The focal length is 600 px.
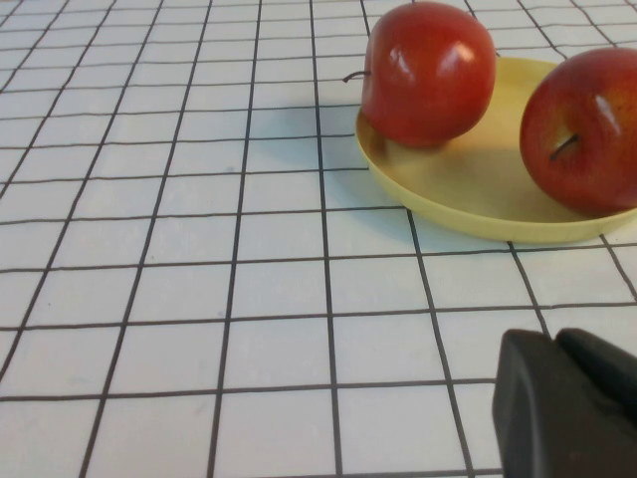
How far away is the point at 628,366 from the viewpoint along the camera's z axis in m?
0.10

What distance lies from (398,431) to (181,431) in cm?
8.6

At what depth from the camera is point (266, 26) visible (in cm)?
53.8

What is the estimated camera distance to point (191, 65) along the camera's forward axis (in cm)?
48.5

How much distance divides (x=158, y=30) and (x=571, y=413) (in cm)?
53.5

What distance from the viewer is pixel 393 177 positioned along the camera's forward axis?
35.9 centimetres

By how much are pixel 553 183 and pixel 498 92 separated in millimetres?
139

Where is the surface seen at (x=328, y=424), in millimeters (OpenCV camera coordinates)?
(6, 69, 241)

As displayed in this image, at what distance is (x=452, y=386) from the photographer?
0.25 meters

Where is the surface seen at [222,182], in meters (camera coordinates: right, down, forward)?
(-0.056, -0.042, 0.366)

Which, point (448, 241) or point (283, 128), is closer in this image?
point (448, 241)

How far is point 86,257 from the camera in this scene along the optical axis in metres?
0.32

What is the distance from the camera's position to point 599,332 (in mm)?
273

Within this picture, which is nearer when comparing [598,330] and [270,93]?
[598,330]

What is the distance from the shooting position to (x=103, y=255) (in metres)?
0.32

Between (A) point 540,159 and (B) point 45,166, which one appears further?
(B) point 45,166

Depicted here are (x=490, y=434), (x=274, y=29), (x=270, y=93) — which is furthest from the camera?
(x=274, y=29)

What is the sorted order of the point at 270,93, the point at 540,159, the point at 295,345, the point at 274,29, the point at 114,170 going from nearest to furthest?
the point at 295,345
the point at 540,159
the point at 114,170
the point at 270,93
the point at 274,29

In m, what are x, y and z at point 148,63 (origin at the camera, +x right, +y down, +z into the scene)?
(-0.134, -0.153, 0.490)

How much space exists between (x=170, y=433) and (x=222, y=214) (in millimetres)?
139

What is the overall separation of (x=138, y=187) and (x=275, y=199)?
0.275ft

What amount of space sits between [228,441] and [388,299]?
0.10 meters

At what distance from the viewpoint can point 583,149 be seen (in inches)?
11.39
